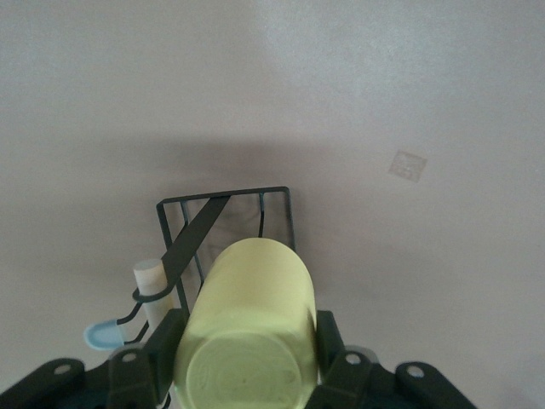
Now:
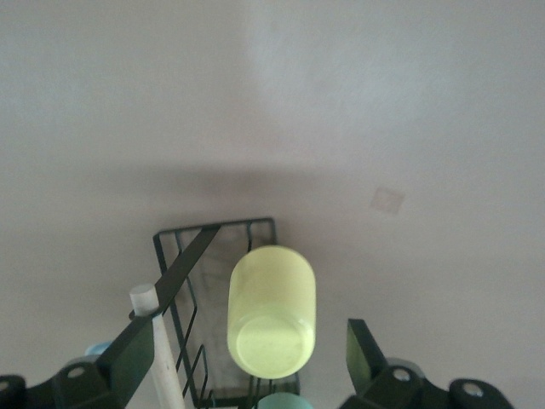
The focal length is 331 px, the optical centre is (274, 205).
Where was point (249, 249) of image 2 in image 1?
[259, 219]
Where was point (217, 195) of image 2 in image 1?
[224, 162]
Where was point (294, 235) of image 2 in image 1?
[307, 204]
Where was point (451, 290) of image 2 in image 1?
[474, 260]
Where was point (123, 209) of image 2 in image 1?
[124, 178]
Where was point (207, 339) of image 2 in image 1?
hidden
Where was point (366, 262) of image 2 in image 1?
[384, 232]
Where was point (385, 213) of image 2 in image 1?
[406, 179]
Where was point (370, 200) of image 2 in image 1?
[390, 165]
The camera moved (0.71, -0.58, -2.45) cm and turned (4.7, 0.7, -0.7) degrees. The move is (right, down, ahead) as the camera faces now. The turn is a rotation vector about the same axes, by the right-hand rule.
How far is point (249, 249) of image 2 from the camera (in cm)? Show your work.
In image 1: (259, 219)
Lens distortion: small
Without the rotation = (259, 219) rotated by (-4.7, -0.7, 0.7) degrees = (254, 246)
Disparity in x = 254 - 249 = 5 px, too small to triangulate
Estimated depth ≈ 35.9 cm
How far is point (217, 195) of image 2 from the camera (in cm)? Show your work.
In image 1: (224, 162)
Lens distortion: small
Without the rotation = (224, 162) rotated by (-4.7, -0.7, 0.7) degrees = (221, 189)
Disparity in y = 189 - 195 = -6 px, too small to triangulate
Estimated depth ≈ 35.0 cm
